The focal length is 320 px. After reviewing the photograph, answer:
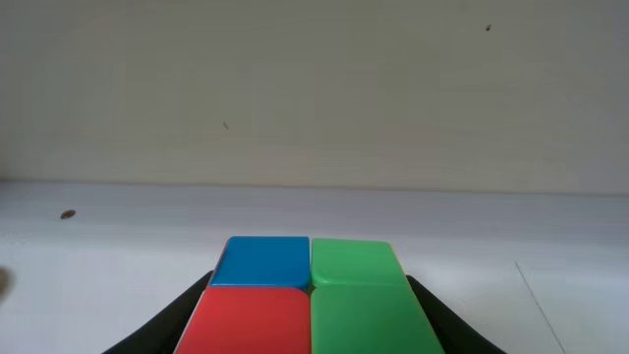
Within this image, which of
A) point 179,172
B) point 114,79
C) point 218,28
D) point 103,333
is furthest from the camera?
point 179,172

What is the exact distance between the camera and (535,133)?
0.731 feet

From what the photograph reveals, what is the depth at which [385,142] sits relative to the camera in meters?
0.233

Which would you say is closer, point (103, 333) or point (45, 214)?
point (103, 333)

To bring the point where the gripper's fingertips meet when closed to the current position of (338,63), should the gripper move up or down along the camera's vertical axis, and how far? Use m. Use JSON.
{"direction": "up", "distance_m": 0.106}

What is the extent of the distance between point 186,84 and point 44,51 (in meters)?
0.099

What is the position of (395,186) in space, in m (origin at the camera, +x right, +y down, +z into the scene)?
(0.064, 0.005, 0.251)

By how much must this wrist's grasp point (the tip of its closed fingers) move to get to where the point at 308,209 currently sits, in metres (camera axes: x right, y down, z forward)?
(-0.004, -0.009, 0.128)

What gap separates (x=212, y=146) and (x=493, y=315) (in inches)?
8.24

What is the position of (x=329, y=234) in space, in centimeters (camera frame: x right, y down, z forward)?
(1.1, 3.5, 20.7)

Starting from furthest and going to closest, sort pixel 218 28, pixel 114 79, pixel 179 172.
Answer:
pixel 179 172 → pixel 114 79 → pixel 218 28

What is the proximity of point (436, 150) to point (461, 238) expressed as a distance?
2.57 inches

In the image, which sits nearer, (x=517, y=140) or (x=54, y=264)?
(x=54, y=264)

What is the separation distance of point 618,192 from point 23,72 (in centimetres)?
44.5

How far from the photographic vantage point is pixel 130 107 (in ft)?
0.772

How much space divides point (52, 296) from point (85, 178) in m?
0.133

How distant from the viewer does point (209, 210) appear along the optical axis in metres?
0.229

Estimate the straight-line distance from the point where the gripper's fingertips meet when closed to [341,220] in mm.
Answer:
121

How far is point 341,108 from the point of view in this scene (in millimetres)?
224

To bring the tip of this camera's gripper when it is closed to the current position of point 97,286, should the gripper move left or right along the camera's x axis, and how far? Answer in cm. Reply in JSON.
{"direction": "left", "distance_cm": 11.7}

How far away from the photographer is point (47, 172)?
27.0cm

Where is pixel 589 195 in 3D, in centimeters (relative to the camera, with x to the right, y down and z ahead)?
(21.1, 1.1, 24.3)

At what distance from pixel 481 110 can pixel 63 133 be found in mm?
313

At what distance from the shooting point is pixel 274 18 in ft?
0.653

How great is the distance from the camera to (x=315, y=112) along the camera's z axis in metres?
0.226

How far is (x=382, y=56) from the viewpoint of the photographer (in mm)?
205
